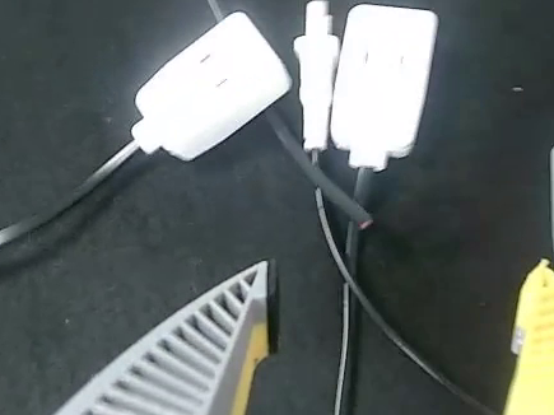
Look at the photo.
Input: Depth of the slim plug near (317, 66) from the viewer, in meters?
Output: 0.192
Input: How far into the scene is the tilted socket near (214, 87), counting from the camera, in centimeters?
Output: 19.3
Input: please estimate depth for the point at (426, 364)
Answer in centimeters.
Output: 18.3
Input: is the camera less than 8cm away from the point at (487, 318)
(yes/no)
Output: no
